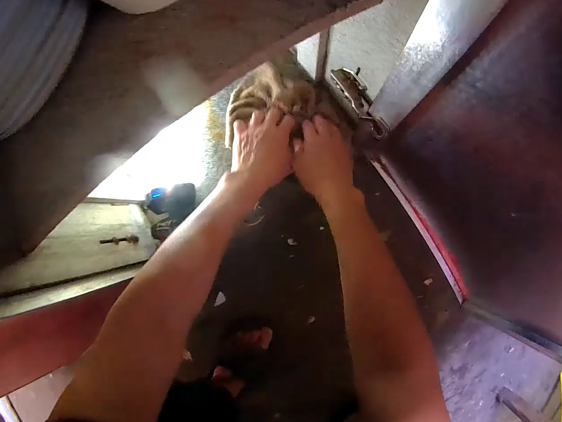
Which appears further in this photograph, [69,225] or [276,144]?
[276,144]

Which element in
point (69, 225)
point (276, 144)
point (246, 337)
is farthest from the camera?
point (246, 337)

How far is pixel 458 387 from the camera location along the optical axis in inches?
20.60

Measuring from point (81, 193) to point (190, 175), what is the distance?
0.33m

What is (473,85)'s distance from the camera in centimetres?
16.2

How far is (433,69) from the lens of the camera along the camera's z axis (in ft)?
0.58

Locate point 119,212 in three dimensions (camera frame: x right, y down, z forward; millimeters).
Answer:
(-256, 5, 382)

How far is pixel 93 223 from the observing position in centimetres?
30.3

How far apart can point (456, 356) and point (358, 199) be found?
0.58 metres

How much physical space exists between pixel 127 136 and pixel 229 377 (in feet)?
1.74

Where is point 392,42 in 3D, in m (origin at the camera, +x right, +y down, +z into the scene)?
(0.113, -0.159, 0.214)

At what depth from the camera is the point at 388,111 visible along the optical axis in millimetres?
292

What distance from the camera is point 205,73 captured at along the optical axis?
6.35 inches

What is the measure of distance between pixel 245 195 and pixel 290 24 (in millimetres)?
210

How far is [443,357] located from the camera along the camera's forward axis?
0.54m

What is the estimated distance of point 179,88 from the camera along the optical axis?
16.2 centimetres

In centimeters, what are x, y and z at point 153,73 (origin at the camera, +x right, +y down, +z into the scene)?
(-8.9, -9.7, 16.1)

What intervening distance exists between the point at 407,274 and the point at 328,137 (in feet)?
1.23

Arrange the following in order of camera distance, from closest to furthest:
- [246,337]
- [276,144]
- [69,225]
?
[69,225] → [276,144] → [246,337]

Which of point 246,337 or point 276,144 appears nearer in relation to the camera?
point 276,144

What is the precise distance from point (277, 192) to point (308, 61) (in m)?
0.29

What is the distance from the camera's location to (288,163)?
38.9cm
